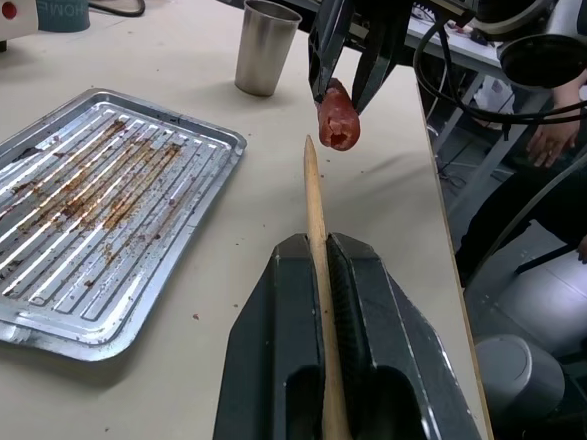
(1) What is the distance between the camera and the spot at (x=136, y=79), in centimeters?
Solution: approx. 39.0 cm
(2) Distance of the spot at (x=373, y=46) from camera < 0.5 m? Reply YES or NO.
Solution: YES
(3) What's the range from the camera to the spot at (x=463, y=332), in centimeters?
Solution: approx. 25.2 cm
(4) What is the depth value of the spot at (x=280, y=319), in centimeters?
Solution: approx. 6.4 cm
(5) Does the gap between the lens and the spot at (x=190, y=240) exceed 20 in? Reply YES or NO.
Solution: NO
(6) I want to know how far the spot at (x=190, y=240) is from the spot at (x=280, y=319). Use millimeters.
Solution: approx. 188 mm
